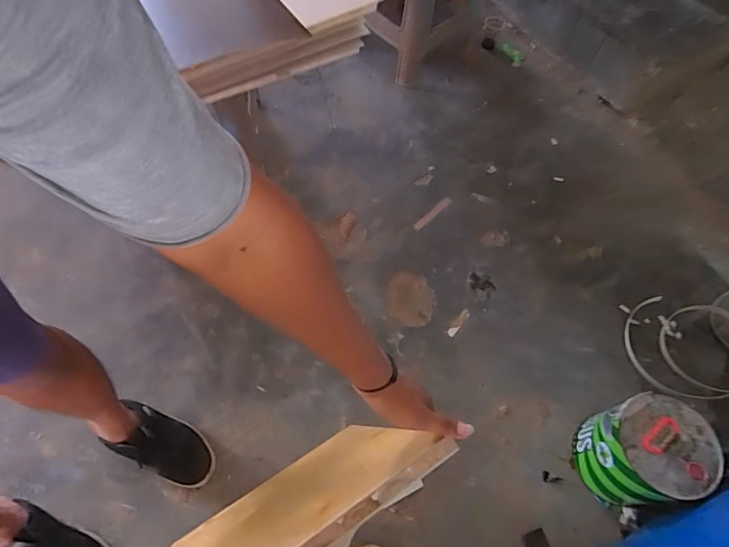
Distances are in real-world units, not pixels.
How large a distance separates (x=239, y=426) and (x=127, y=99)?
0.935m

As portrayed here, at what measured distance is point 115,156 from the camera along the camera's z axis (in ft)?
0.690

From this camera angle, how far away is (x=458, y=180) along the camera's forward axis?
142.4 centimetres

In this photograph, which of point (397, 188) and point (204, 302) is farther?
point (397, 188)

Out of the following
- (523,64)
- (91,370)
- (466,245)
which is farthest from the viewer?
(523,64)

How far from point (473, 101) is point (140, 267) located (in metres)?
1.193

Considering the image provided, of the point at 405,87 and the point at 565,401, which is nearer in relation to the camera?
the point at 565,401

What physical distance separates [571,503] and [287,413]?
649mm

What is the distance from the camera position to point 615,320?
121.7 cm

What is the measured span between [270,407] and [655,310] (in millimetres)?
1030

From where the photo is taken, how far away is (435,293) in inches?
47.75

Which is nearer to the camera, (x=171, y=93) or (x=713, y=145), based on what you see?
(x=171, y=93)

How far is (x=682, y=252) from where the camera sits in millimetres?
1349

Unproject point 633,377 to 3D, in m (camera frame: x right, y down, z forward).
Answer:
(0.662, 0.256, 1.134)

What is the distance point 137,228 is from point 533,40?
1.911 metres

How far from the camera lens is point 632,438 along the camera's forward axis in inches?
34.94

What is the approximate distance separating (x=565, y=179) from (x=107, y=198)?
4.852 feet

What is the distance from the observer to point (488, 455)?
3.305 feet

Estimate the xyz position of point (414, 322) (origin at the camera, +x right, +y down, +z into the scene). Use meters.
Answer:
(0.128, 0.125, 1.182)

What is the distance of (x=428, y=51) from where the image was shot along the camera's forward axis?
157.9 centimetres

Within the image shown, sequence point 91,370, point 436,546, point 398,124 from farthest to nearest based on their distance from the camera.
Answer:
point 398,124, point 436,546, point 91,370

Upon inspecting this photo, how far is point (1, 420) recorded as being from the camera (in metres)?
1.013

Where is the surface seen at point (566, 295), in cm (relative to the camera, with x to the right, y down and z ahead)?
(54.8, 6.1, 125.1)
